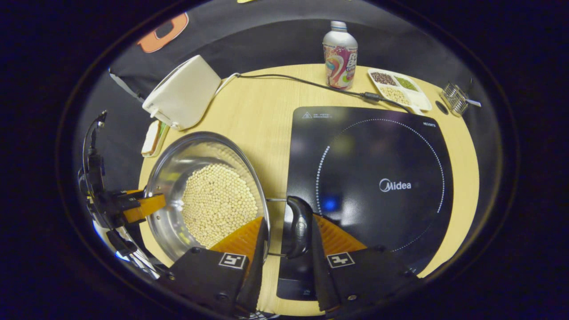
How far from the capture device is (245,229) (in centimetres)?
11.4

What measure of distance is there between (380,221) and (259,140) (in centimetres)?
24.8

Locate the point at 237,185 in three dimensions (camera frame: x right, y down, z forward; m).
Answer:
(-0.077, 0.041, 0.217)

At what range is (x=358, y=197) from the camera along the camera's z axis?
15.0 centimetres

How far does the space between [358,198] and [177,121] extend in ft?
1.39

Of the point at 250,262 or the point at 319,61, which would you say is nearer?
the point at 250,262

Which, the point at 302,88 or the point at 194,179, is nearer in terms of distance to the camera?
the point at 194,179

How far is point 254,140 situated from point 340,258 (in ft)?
0.83

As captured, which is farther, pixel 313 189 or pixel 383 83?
pixel 383 83

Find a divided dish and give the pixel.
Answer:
(398, 90)

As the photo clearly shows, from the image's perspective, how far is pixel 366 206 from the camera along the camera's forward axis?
0.14 m

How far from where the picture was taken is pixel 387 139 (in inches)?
6.45

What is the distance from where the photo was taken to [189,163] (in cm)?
22.1

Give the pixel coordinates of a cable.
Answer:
(311, 84)

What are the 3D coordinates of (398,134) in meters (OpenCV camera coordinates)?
(0.170, -0.049, 0.161)

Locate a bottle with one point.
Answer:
(339, 55)

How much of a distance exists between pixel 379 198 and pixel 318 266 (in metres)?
0.12

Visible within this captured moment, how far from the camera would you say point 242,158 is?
0.526 feet

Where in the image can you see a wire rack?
(456, 100)

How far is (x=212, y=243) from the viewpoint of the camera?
0.592 feet

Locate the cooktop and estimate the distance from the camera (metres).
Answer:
(382, 155), 0.159 metres

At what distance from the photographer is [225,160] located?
0.22 metres
